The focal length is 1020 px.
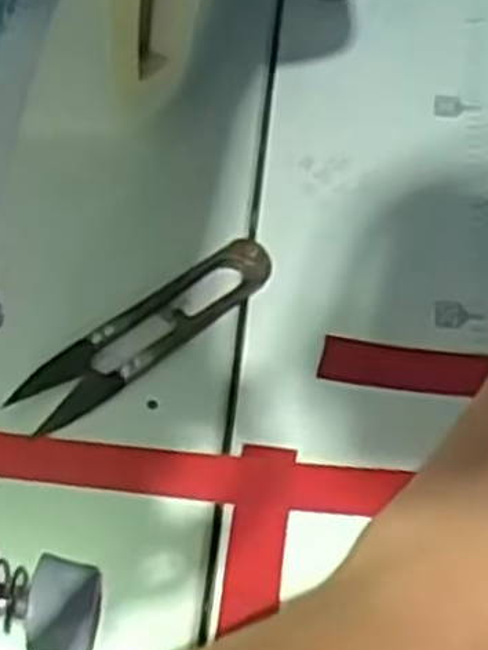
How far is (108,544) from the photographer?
0.996ft

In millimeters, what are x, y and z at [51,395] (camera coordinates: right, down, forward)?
(-63, 23, 330)

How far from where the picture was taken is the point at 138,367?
334 millimetres

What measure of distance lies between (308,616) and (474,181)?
0.205 metres

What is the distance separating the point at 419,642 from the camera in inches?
9.33

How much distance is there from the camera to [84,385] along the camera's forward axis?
0.333 m

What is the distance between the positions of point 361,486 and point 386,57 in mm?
192

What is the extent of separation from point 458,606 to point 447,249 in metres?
0.165

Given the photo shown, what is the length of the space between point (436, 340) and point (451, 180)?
0.069 metres

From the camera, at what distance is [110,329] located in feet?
1.125

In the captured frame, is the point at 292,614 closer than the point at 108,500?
Yes

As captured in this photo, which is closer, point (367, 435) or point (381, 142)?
point (367, 435)

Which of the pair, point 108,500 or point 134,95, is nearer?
point 108,500

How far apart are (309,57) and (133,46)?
100 mm

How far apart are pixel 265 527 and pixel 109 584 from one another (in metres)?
0.051

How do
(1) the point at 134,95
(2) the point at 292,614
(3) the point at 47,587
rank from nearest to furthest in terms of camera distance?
(3) the point at 47,587, (2) the point at 292,614, (1) the point at 134,95

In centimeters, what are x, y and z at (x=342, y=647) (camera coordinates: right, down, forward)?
(2.3, 7.6, 23.5)

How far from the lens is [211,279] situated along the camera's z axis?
0.363 metres

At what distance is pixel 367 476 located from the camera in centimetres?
32.3

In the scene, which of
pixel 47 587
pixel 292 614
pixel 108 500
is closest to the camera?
pixel 47 587

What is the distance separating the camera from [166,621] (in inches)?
11.48

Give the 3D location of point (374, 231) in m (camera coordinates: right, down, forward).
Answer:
(0.047, -0.033, 0.382)

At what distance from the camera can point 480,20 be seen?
1.472 ft
